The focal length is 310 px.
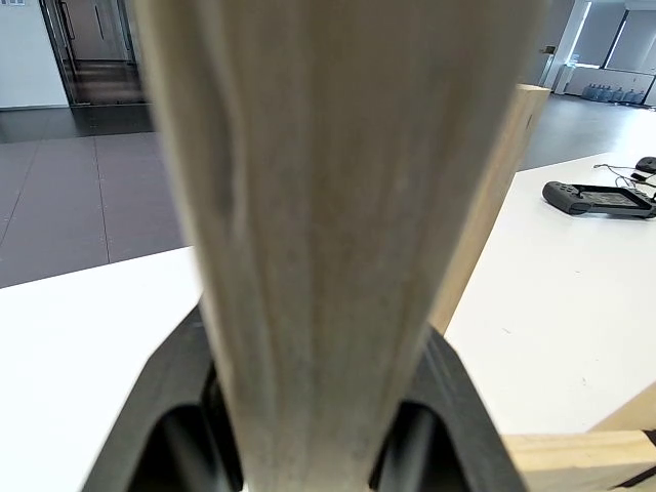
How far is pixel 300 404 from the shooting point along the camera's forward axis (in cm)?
5.7

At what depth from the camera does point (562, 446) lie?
13.3cm

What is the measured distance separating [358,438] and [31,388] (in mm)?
323

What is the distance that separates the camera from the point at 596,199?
0.617 meters

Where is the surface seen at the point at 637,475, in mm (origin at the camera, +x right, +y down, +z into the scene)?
(134, 93, 129)

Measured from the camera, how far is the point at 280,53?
0.129 ft

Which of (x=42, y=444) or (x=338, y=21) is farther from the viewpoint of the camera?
(x=42, y=444)

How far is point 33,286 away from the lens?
0.347m

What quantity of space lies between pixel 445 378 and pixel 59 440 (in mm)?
292

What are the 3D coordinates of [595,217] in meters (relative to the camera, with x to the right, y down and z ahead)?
(0.532, -0.076, 0.607)

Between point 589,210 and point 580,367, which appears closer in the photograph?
point 580,367

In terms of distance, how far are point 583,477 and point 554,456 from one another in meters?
0.015

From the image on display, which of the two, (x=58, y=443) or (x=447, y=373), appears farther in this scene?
(x=58, y=443)

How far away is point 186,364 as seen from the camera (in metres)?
0.061

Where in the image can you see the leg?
(328, 236)

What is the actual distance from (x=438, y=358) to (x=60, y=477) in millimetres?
274

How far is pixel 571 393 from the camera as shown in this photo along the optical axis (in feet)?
0.940

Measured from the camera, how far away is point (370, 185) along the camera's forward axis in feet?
0.152

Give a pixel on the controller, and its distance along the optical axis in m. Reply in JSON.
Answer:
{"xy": [599, 197], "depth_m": 0.631}
